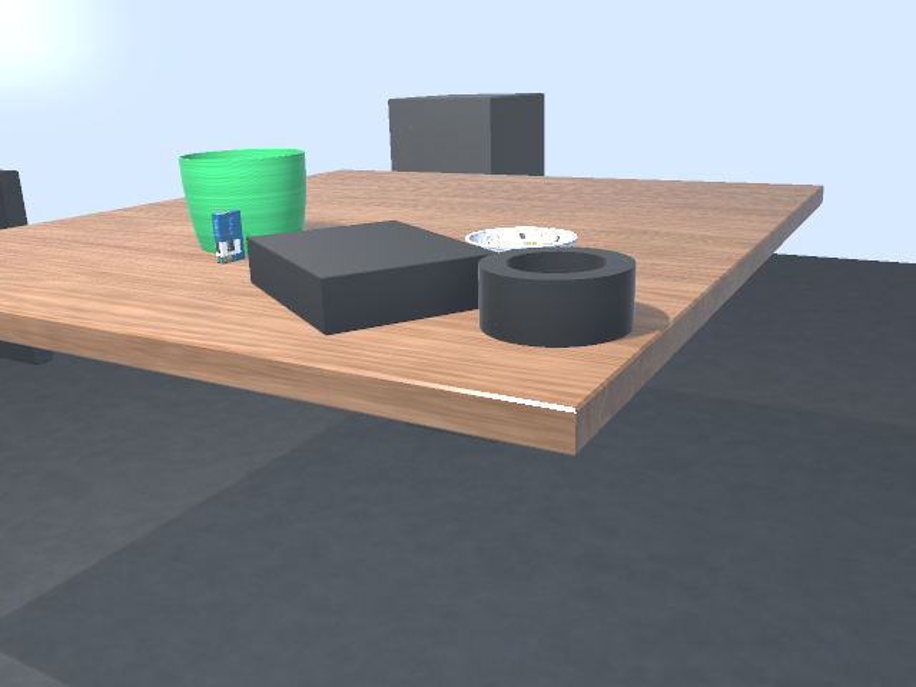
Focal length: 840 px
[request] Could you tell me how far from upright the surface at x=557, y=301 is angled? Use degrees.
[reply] 0°
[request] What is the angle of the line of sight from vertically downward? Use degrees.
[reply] 72°
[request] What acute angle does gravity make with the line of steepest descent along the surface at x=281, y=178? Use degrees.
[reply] 2°
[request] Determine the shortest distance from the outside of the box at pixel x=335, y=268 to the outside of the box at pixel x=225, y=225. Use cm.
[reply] 10.4 centimeters
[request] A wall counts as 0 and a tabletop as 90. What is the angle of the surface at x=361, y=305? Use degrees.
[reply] 0°
